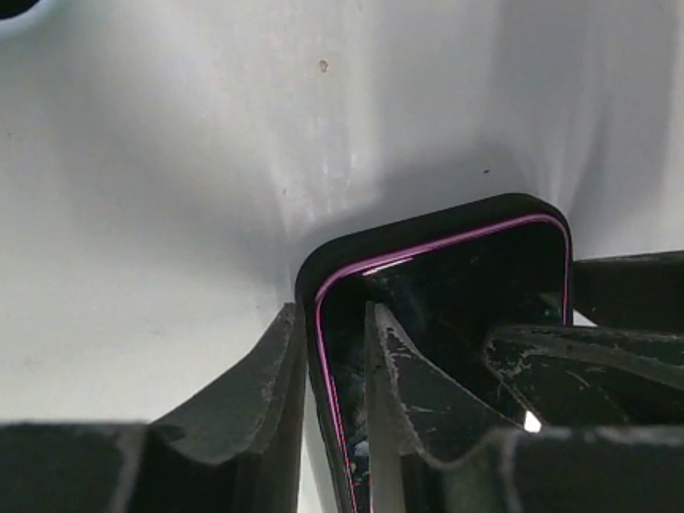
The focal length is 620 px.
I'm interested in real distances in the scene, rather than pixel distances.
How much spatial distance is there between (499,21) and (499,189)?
0.144 feet

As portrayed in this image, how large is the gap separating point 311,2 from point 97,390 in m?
0.105

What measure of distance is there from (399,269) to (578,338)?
0.044 meters

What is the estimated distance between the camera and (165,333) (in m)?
0.153

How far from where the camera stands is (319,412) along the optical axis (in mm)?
167

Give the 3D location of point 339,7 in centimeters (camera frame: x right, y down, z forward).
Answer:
(-0.1, -5.5, 13.6)

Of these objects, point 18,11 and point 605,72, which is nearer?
point 18,11

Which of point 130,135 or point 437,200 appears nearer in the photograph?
point 130,135

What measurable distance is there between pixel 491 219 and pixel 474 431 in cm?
9.1

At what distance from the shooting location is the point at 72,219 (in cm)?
13.5

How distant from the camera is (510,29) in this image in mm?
151

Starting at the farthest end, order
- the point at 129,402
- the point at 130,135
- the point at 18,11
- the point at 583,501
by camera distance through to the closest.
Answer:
the point at 129,402
the point at 130,135
the point at 18,11
the point at 583,501

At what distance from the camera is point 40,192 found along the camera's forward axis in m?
0.130

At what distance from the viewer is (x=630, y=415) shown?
135 mm

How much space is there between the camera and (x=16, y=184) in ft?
0.421

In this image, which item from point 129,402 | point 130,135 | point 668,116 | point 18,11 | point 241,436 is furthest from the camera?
point 668,116

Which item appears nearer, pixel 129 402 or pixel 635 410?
pixel 635 410

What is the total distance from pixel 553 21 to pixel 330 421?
11.8 cm

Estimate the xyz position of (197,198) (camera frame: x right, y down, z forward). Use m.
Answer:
(-0.033, -0.013, 0.142)

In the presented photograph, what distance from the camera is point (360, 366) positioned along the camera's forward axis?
0.529 feet

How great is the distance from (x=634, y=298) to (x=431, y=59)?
0.087 m

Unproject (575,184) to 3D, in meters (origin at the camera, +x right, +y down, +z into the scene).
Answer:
(0.067, -0.021, 0.177)

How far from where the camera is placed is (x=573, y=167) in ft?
0.572
